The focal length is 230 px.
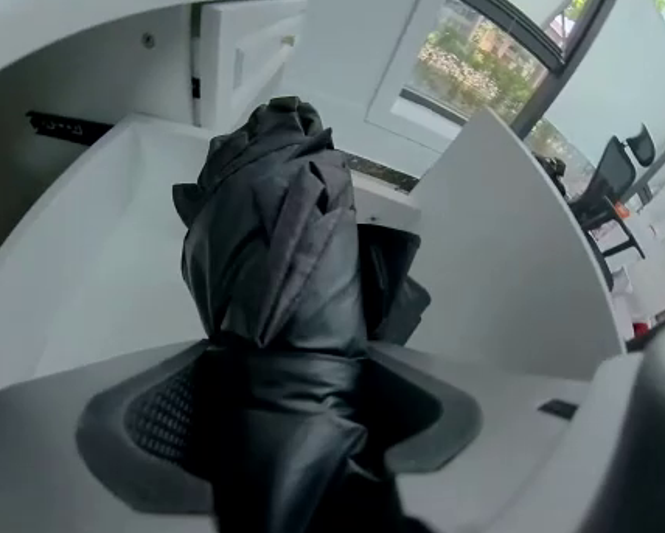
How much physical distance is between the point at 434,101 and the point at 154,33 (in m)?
1.562

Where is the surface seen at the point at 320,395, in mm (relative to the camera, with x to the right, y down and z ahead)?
(-3, 48, 84)

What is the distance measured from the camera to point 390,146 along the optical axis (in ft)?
3.749

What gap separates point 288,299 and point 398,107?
129.2 centimetres

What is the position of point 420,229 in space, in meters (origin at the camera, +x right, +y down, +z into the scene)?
(0.089, -0.036, 0.235)

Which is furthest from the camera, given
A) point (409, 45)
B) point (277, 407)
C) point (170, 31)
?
point (409, 45)

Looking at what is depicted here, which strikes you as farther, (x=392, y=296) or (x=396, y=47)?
(x=396, y=47)

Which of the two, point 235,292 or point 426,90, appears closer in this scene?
point 235,292

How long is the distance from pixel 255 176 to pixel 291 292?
0.164ft

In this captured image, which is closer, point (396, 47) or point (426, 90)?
point (396, 47)

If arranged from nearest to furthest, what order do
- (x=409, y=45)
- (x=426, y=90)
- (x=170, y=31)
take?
(x=170, y=31) → (x=409, y=45) → (x=426, y=90)

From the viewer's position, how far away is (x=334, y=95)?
0.894 m

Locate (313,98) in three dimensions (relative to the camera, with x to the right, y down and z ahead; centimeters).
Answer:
(-6.1, -75.9, 90.1)

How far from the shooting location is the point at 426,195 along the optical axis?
0.741 ft

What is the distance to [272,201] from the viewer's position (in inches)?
3.50

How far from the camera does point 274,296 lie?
8.5 cm

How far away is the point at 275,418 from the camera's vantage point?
0.078 m

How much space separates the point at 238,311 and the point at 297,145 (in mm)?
76

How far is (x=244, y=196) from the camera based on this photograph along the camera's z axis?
87mm

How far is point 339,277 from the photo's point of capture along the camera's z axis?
0.321 feet

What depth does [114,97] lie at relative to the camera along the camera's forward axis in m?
0.130

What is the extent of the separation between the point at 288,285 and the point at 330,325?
0.024m

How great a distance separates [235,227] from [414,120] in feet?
4.132
